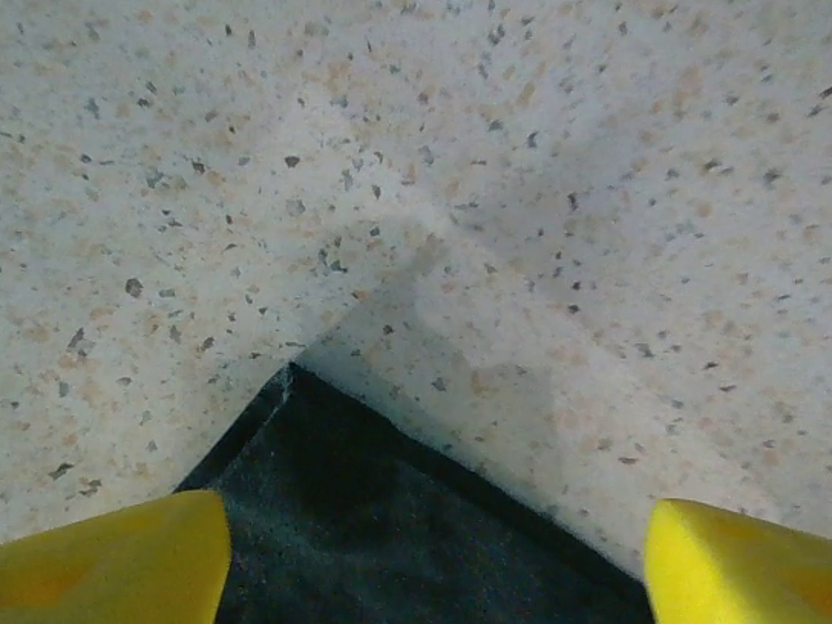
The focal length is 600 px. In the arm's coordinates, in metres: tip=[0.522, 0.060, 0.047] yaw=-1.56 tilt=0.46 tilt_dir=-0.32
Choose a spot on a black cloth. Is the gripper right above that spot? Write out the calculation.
Black cloth: pixel (383, 561)
Spot straight below the gripper: (412, 471)
Offset right in the image ~ -0.005 m
Offset up in the image ~ -0.019 m
Image right, in the arm's axes = (cos(yaw), sin(yaw)) = (cos(-1.56), sin(-1.56)) = (0.011, -1.000)
Image up, in the arm's axes = (-sin(yaw), cos(yaw)) = (1.000, 0.011)
Move = offset right * image right + offset up * image up = -0.005 * (0.011, -1.000) + (-0.019) * (1.000, 0.011) = (-0.019, 0.005) m
Goal = tip + move = (0.522, 0.060) + (-0.019, 0.005) = (0.503, 0.065) m
Length of the move = sqrt((-0.019)**2 + 0.005**2) = 0.01965 m
Lined up (within 0.02 m)? 0.01965 < 0.02, so yes
